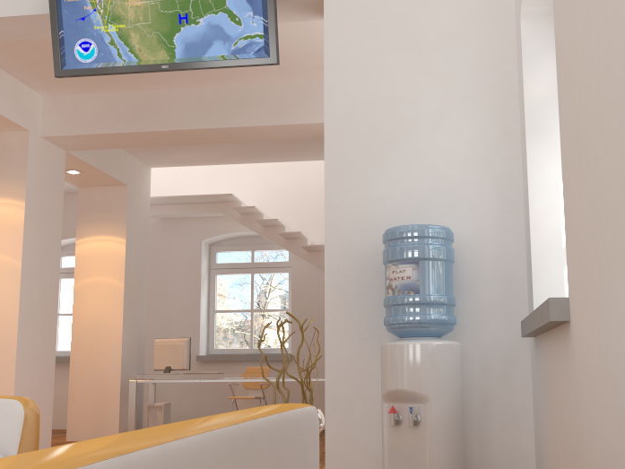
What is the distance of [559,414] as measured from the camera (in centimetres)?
304

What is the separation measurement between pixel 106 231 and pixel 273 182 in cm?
269

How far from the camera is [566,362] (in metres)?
2.79

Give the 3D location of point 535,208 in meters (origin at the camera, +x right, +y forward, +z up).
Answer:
(1.15, 4.04, 0.13)

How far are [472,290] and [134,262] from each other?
20.6ft

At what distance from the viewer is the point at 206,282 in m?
11.6

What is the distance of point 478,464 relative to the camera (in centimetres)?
417

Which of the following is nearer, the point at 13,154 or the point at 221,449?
the point at 221,449

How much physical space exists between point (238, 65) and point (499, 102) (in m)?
1.54

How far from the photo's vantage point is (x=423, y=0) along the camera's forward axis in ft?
15.3

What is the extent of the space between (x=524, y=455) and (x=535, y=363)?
556 millimetres

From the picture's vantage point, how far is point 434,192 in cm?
446

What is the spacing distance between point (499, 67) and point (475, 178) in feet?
2.16

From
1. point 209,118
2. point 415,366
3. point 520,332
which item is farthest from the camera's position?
point 209,118

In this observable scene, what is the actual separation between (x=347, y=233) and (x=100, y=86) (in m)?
3.94

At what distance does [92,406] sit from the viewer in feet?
30.5

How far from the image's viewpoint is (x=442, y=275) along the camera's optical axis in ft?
13.1

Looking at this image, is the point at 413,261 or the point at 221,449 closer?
the point at 221,449

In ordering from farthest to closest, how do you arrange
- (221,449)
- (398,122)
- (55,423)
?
(55,423)
(398,122)
(221,449)

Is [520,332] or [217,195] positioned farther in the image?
[217,195]

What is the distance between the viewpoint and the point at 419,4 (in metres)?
4.66

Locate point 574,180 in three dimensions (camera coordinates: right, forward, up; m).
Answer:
(0.83, 2.47, 0.17)

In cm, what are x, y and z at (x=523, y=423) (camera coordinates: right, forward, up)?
(112, 416, -100)
